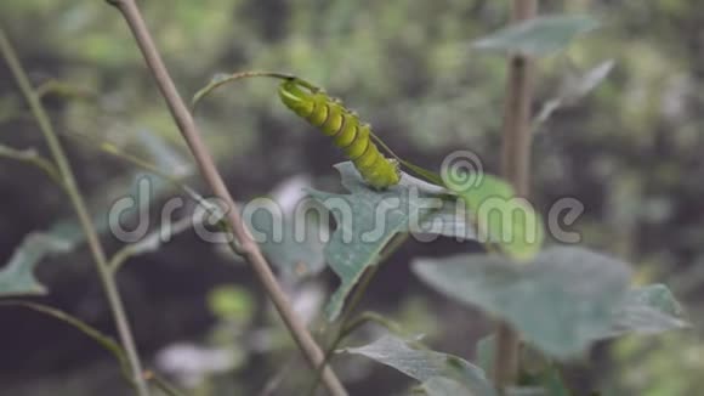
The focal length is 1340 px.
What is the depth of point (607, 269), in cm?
52.0
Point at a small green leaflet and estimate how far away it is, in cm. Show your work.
Location: (539, 294)
Opposite edges: (415, 272), (617, 306)
Size in pixels = sqrt((617 - 415)**2 + (306 - 272)**2) = 205 px
True size ~ 7.8 cm
Distance from the camera = focal length * true size / size in pixels = 1340 * 7.8 / 205 = 51.0 cm
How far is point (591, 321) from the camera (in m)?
0.51
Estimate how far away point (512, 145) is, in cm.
69.9
